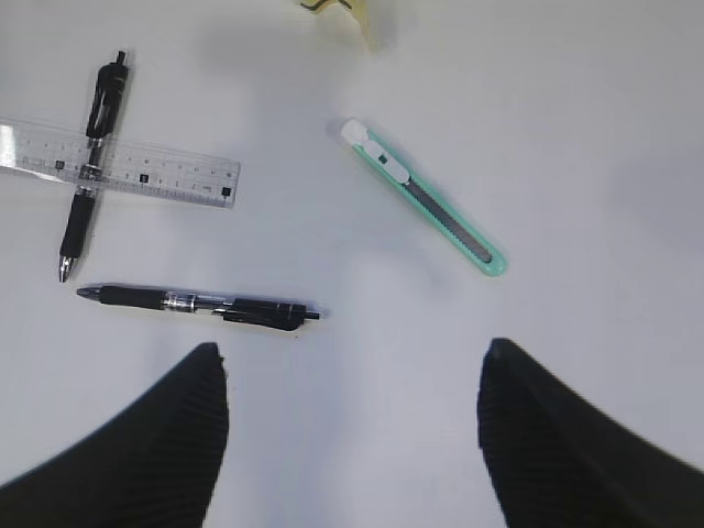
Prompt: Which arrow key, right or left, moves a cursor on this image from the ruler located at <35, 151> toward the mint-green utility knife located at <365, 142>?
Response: right

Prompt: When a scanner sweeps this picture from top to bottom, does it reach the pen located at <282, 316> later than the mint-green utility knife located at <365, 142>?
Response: yes

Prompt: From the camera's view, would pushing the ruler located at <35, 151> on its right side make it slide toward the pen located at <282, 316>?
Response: no

